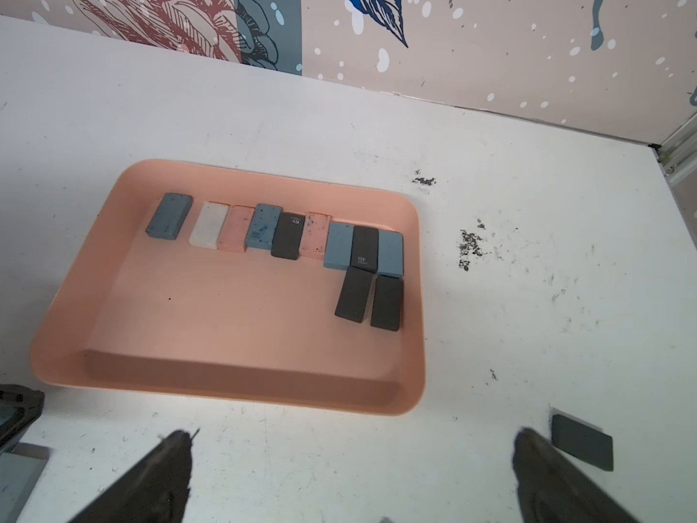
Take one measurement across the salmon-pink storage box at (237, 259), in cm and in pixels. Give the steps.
Real size ≈ 18.7 cm
Edge pixels: (225, 398), (245, 171)
Apparent size = sqrt((245 - 225)^2 + (398 - 171)^2) = 228 px
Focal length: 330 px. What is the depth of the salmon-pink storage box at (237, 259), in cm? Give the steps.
Depth = focal length * real size / apparent size = 330 * 18.7 / 228 = 27.1 cm
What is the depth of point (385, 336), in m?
0.29
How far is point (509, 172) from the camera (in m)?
0.41
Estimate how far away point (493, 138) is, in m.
0.43
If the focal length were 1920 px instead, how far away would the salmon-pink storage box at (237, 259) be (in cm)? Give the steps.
Depth = focal length * real size / apparent size = 1920 * 18.7 / 228 = 157.5 cm
